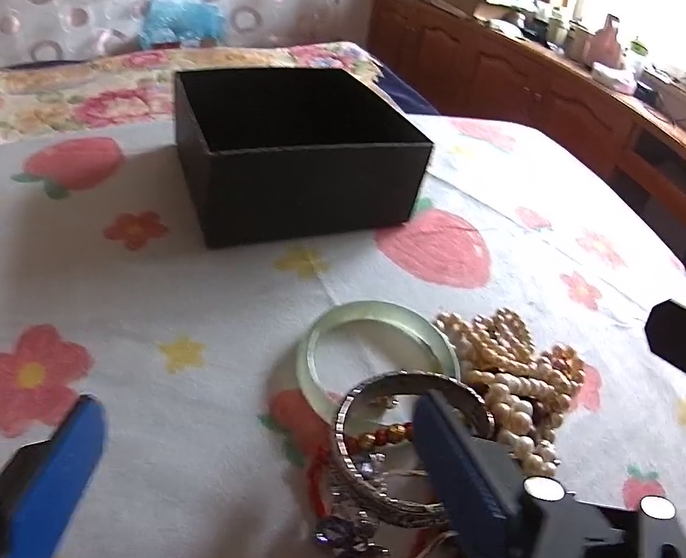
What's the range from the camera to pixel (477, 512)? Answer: 2.9in
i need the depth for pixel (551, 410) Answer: 7.2in
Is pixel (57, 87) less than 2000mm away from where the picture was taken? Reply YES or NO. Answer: YES
